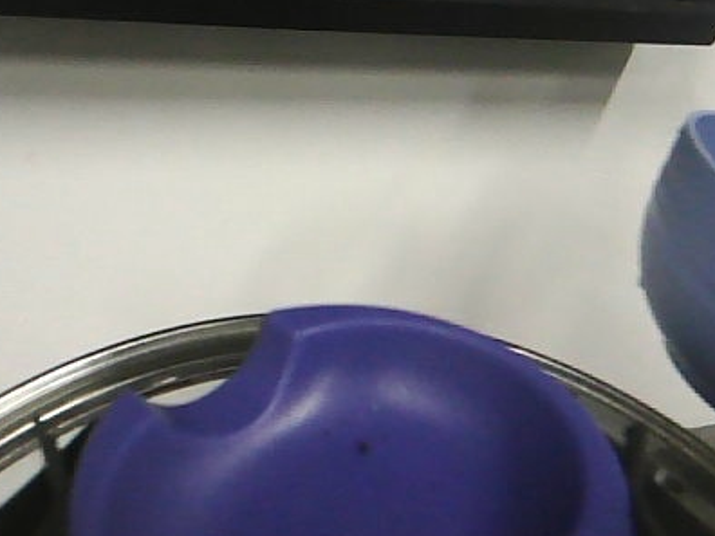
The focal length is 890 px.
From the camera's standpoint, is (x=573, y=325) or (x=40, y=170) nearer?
(x=40, y=170)

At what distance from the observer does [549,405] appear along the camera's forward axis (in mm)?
105

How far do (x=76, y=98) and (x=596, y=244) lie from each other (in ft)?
1.156

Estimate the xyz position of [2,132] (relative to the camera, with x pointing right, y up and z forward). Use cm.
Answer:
(-17.5, 6.7, 43.7)

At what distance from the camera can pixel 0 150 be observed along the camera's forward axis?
0.439 meters

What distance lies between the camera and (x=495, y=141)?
551 millimetres

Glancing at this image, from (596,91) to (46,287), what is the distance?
0.354 metres

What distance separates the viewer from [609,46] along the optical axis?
561mm

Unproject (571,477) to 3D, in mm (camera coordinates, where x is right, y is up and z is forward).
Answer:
(23, -23, 98)

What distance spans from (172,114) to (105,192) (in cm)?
5.4

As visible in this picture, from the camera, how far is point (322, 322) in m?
0.112

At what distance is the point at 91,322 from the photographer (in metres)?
0.487

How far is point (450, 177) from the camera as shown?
547 millimetres

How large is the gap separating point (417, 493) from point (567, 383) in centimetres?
10.4

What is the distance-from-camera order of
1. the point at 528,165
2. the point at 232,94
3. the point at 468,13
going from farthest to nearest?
the point at 528,165, the point at 232,94, the point at 468,13

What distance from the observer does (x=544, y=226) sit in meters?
0.587

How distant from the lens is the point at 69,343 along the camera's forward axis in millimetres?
487

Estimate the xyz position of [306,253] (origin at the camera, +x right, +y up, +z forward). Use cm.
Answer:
(-3.0, 0.9, 52.5)

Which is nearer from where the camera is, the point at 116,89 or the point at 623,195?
the point at 116,89

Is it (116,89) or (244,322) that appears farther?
(116,89)

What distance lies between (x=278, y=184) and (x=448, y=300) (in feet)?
0.472

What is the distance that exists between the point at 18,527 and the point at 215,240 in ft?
1.355

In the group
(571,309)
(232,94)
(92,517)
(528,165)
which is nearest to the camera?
(92,517)
